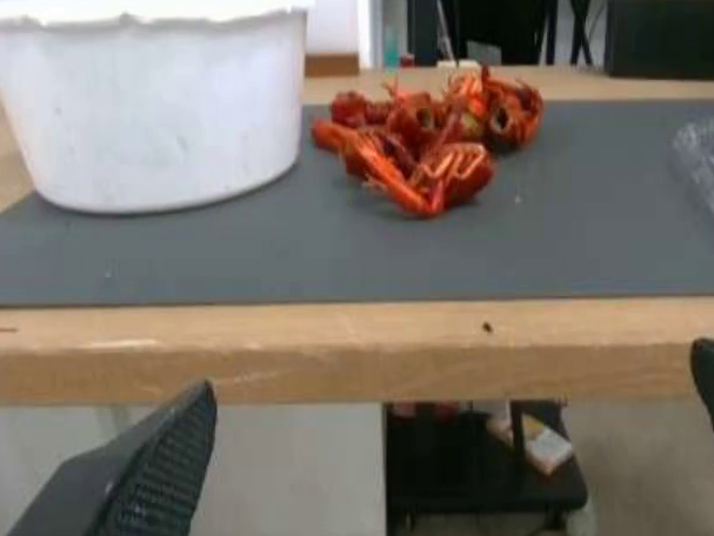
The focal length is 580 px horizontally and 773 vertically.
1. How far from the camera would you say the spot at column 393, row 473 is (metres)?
~1.244m
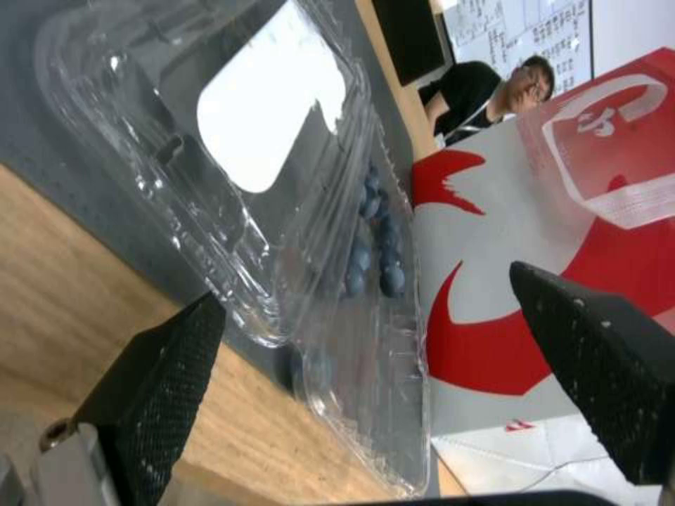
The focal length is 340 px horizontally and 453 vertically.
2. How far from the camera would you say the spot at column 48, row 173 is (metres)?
~0.083m
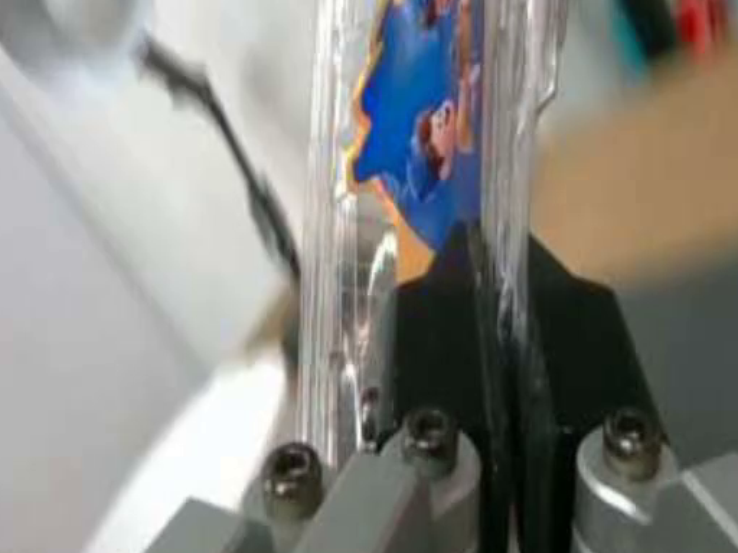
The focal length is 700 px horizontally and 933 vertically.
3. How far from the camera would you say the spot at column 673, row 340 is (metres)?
~0.375m
